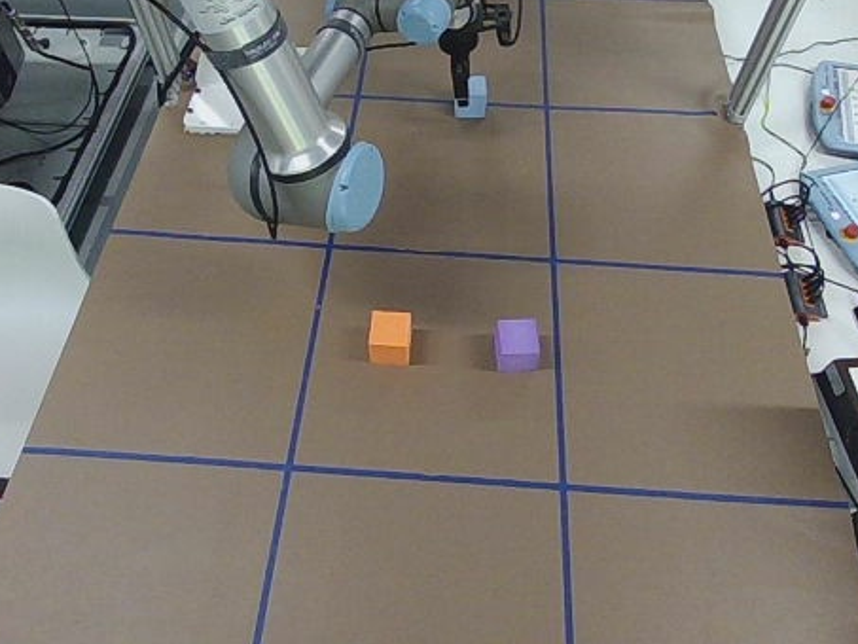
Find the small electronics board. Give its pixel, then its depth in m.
(802, 269), 1.300 m
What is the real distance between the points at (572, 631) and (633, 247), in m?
0.65
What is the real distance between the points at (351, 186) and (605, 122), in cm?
77.6
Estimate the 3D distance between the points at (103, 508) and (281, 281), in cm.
43.7
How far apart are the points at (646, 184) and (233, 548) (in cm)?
95.8
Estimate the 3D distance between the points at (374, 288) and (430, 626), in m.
0.53
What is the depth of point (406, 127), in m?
1.43
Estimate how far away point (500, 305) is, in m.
1.18
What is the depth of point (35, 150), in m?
2.36
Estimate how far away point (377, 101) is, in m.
1.47
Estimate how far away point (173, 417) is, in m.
1.06
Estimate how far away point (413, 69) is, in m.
1.53
